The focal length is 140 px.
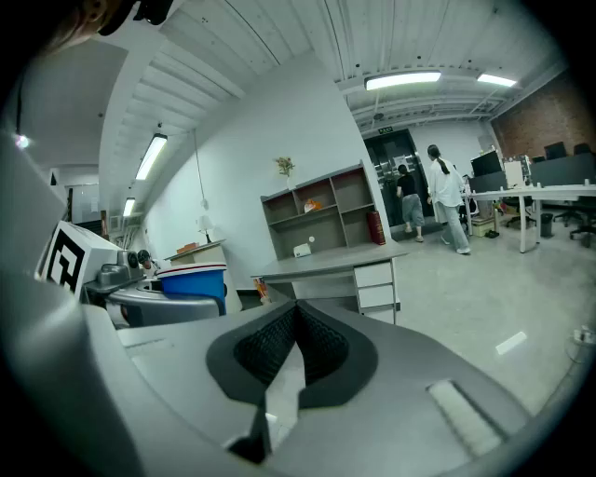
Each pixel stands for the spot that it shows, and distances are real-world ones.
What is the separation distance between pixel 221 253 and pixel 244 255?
28.1cm

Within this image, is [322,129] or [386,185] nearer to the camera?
[322,129]

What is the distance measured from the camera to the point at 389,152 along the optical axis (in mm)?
3020

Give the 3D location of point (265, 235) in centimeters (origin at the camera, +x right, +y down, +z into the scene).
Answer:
(-33.5, 0.0, 141.1)

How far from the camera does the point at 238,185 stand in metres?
1.439

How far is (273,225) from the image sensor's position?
1294 mm

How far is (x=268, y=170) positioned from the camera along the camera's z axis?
1.290 m

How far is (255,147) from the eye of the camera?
4.268 ft

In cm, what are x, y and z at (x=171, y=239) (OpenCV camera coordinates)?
(-249.8, 9.3, 221.7)

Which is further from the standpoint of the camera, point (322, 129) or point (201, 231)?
point (201, 231)

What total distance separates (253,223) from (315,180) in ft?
2.567

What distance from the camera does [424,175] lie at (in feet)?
9.119

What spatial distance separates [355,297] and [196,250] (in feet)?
4.919

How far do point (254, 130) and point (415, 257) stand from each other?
9.629 feet

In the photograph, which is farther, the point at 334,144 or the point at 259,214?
the point at 259,214

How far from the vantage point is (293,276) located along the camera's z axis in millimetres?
879

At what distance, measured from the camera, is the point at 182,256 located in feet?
4.096

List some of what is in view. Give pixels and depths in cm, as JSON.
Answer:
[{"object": "cup", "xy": [193, 283], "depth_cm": 10.1}]
